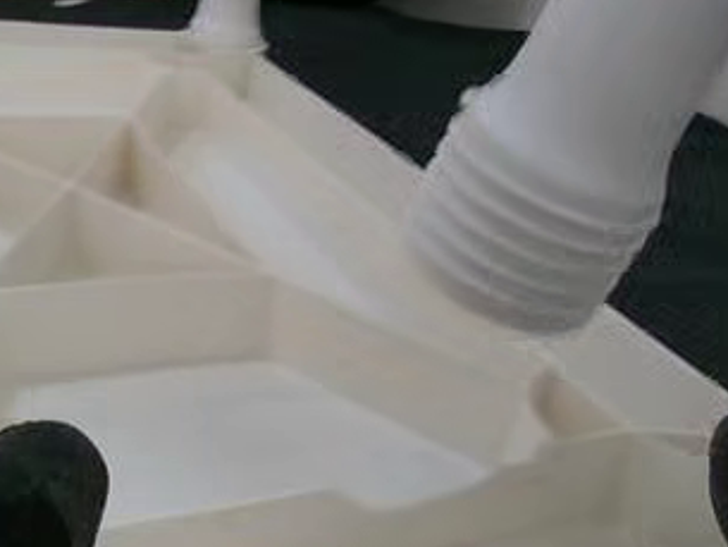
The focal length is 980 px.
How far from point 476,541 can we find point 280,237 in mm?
170

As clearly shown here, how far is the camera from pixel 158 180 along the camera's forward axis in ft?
1.232

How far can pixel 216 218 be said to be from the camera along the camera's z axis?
14.17 inches

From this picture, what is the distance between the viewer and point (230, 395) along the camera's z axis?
27.6 centimetres

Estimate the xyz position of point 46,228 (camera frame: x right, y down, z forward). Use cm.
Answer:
(-9.8, -1.4, 29.7)

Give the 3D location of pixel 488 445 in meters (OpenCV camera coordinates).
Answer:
(0.034, 0.048, 0.268)

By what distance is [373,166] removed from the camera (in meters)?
0.388

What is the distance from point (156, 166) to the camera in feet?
1.246

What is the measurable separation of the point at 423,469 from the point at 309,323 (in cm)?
5.8

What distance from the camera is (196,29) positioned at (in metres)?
0.524

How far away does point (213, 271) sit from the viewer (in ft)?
0.978

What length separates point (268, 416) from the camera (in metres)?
0.270

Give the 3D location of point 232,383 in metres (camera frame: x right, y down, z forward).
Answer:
(-0.039, 0.032, 0.281)

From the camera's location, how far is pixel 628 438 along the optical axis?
24.7 centimetres
